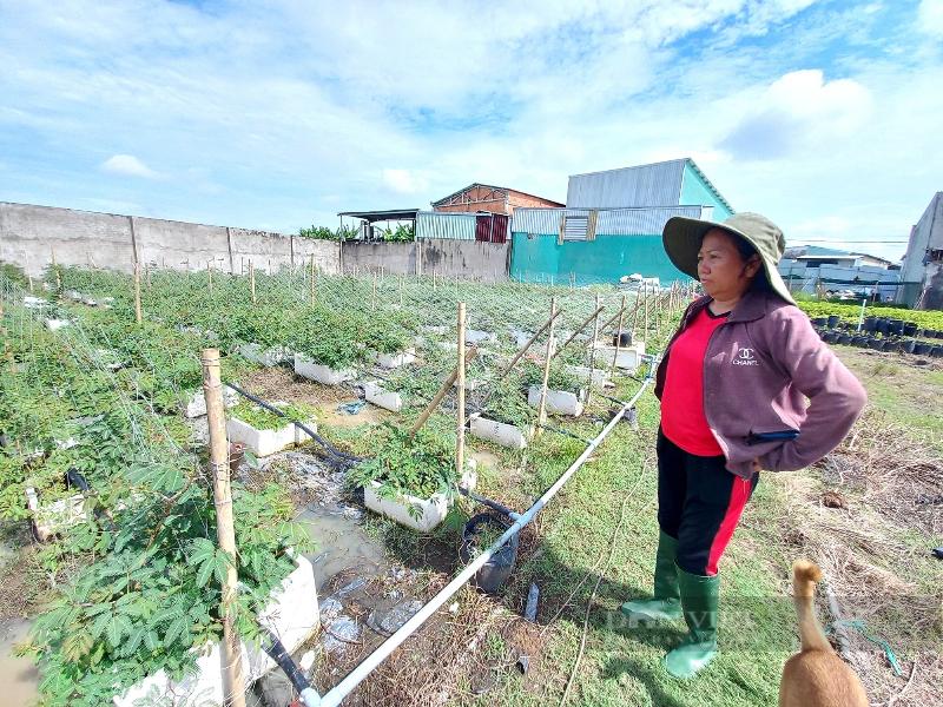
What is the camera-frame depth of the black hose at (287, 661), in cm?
168.4
